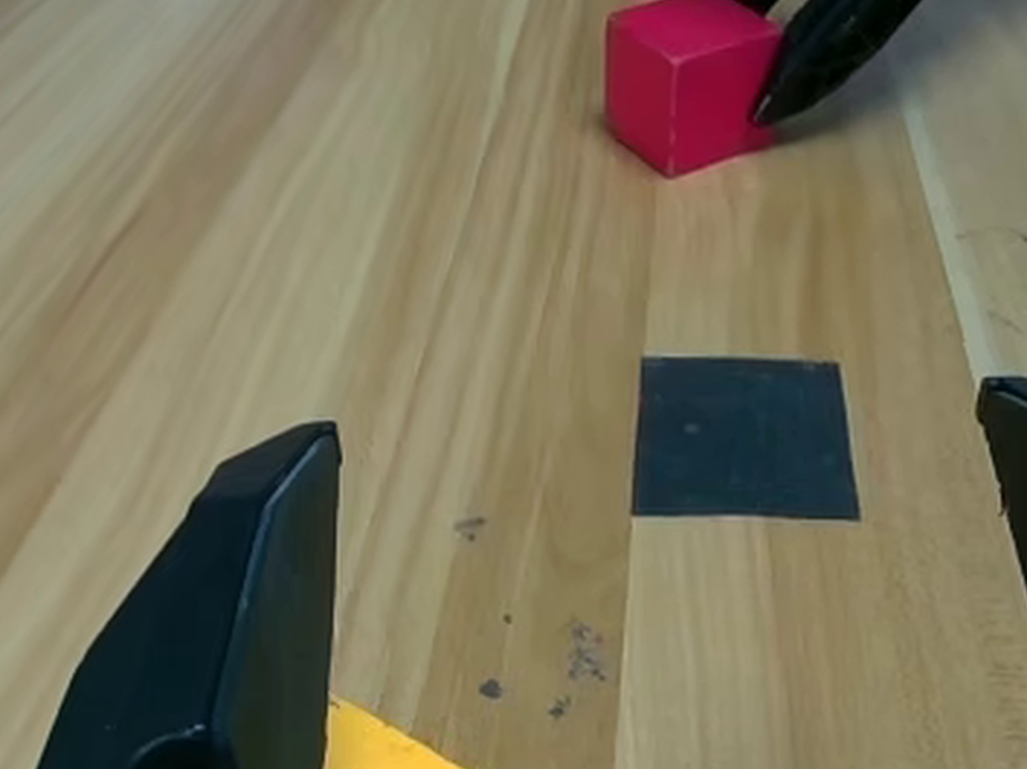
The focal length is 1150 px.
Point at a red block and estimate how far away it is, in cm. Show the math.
Location: (686, 56)
Edge pixels: (607, 84), (761, 84)
Apparent size = 761 − 607 = 154 px
Physical size ≈ 4.9 cm
Distance = focal length × physical size / apparent size = 1150 × 4.9 / 154 = 36.6 cm
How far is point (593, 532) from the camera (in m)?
0.249
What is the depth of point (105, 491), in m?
0.270
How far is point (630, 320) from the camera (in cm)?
30.6
